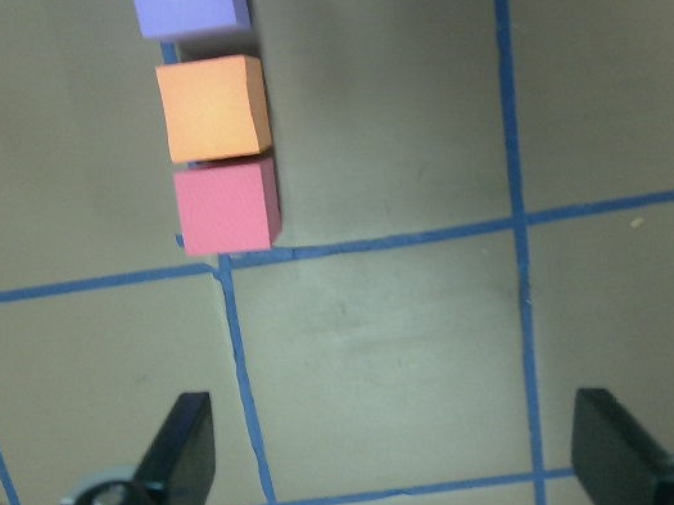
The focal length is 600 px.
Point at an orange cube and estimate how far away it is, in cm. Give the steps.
Position in the image: (216, 111)
Edge pixels: (164, 116), (264, 101)
Size in pixels = √((264 − 164)² + (116 − 101)²) = 101 px
True size ≈ 7.0 cm
Distance = focal length × true size ÷ size in pixels = 600 × 7.0 ÷ 101 = 41.6 cm
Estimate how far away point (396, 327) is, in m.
0.495
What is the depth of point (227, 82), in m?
0.380
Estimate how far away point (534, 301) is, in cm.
48.6
